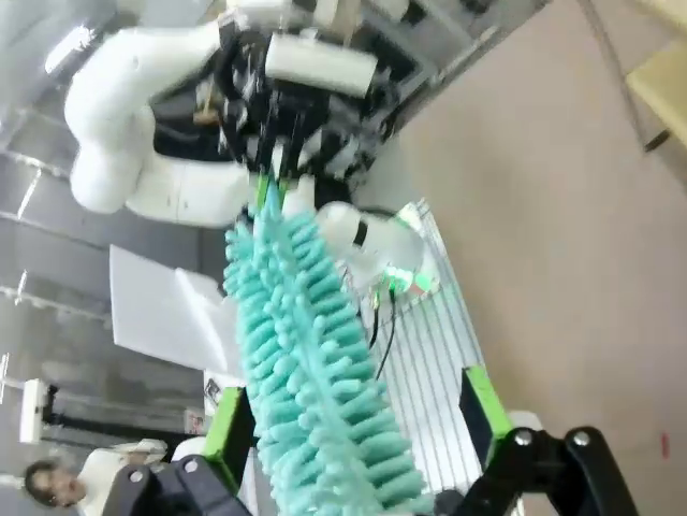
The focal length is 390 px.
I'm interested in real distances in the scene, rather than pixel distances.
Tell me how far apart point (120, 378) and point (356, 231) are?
2.462m

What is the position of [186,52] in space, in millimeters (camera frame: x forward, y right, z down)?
(432, -211, -284)

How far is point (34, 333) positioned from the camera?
2039 millimetres

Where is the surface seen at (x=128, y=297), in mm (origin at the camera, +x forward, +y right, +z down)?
(819, -511, 74)

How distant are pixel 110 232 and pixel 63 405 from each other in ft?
4.933

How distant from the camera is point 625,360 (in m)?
0.385

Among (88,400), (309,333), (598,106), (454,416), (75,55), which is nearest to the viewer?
(309,333)

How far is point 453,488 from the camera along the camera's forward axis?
25.60 inches

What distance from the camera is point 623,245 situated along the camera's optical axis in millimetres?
425

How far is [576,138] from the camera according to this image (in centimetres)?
51.2

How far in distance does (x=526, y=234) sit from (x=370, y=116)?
190.3 cm

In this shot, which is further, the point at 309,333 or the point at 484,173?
the point at 484,173

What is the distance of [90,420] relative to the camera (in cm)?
38.9

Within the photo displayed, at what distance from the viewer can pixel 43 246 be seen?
7.656ft

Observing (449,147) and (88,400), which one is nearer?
(449,147)

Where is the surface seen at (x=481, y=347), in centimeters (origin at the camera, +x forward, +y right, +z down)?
(55.8, 20.9, 12.5)

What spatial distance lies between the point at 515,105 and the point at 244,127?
20.54 inches

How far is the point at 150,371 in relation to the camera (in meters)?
2.590

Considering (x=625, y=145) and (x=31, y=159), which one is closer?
(x=625, y=145)

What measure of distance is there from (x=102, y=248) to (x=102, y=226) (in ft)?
0.753

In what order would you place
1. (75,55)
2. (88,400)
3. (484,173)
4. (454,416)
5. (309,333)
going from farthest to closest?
(75,55), (88,400), (454,416), (484,173), (309,333)

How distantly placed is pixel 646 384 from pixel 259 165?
507 mm

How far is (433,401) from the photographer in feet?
2.475
